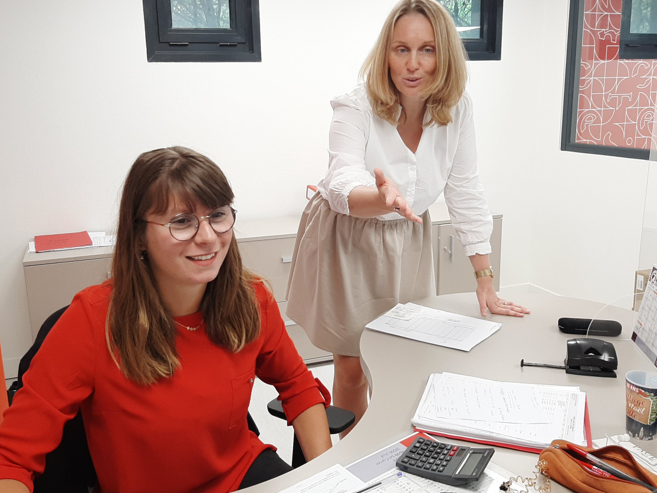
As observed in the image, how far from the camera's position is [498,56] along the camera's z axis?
4076 millimetres

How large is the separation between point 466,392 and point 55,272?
224 centimetres

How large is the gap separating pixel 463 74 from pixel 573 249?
8.53 ft

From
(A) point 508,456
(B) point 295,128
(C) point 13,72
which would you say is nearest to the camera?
(A) point 508,456

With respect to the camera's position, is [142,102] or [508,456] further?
[142,102]

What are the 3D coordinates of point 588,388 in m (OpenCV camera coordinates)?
(0.60, 0.33, 1.46)

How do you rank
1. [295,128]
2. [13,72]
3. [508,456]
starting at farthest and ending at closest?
[295,128]
[13,72]
[508,456]

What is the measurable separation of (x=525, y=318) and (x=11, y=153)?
265 centimetres

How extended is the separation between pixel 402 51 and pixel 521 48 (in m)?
2.58

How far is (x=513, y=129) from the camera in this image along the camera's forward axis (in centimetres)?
422

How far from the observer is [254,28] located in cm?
346

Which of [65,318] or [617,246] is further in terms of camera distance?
[617,246]

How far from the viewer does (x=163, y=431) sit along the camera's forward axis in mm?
1277

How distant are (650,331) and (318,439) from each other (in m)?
0.77

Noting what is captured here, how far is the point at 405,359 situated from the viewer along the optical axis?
5.29 feet

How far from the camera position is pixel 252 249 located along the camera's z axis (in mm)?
3248

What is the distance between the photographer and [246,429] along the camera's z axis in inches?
58.3

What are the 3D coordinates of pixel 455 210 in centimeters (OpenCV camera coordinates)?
(43, -12, 211)

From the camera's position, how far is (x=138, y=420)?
126cm

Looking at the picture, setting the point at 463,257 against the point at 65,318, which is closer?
the point at 65,318

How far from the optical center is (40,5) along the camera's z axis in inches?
120

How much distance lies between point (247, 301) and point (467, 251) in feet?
3.01

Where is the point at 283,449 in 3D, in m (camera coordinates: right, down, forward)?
(-0.20, 0.89, 2.75)
